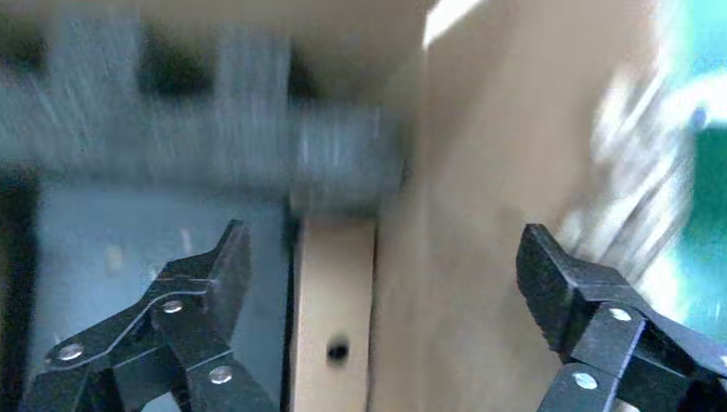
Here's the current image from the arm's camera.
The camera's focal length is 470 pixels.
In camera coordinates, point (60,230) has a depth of 31.9 cm.
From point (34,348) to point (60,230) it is 8.1 cm.
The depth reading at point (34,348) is 31.2 cm.
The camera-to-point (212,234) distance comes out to 34.2 cm.
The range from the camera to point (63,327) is 31.7 cm.
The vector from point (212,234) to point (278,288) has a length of 6.3 cm.
